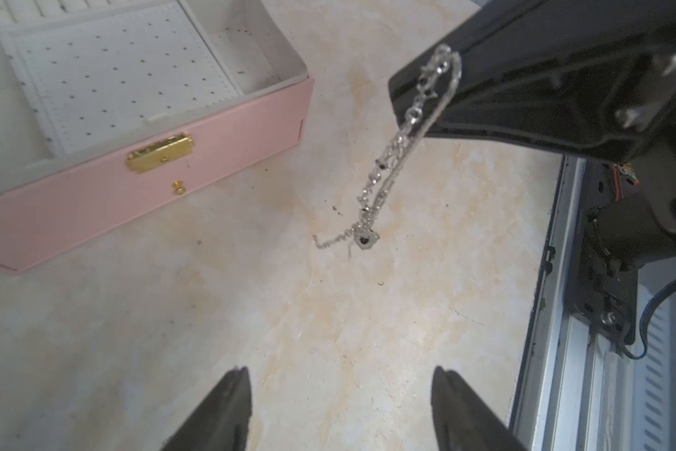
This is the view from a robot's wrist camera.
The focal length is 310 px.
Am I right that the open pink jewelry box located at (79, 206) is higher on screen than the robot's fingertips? Yes.
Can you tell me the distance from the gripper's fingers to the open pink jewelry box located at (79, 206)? That's about 17.6 cm.
